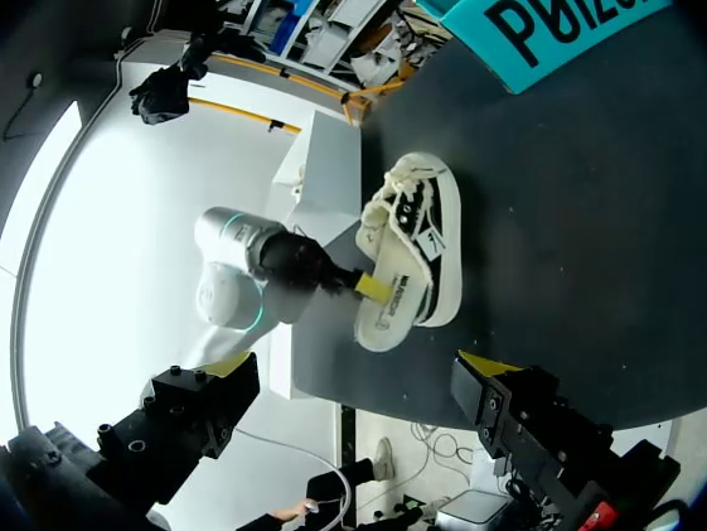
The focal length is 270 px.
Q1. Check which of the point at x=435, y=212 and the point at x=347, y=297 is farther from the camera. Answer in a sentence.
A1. Of the point at x=435, y=212 and the point at x=347, y=297, the one sitting further away is the point at x=347, y=297.

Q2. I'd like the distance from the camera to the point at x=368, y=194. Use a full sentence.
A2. The distance from the camera to the point at x=368, y=194 comes out to 561 millimeters.

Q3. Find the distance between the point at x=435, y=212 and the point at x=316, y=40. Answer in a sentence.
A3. distance from the point at x=435, y=212 to the point at x=316, y=40 is roughly 2113 millimeters

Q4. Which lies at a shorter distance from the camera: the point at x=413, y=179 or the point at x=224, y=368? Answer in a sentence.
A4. Looking at the point at x=413, y=179 and the point at x=224, y=368, the camera sits closer to the point at x=224, y=368.

